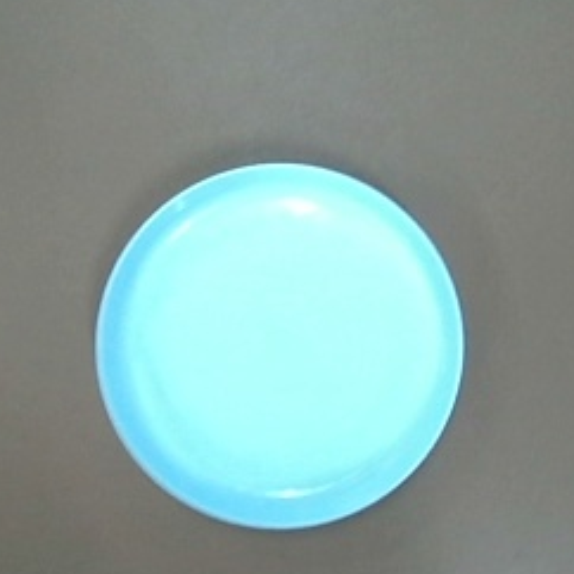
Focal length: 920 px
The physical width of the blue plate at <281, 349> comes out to 18.7 cm.
